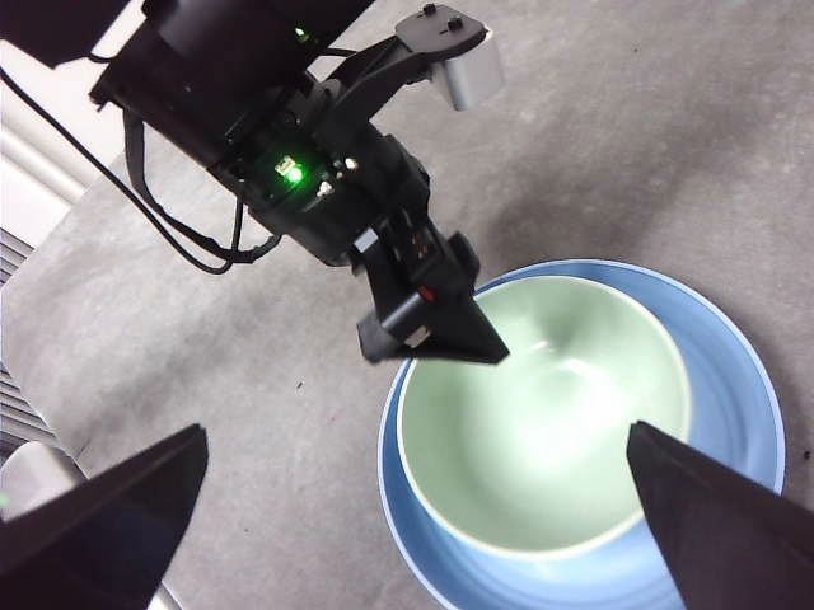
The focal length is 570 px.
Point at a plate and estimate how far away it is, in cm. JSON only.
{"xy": [738, 383], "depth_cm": 27.6}
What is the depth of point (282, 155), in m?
0.217
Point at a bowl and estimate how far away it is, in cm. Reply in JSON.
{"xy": [547, 421], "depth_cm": 31.7}
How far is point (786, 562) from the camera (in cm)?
7.6
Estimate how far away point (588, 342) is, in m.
0.314
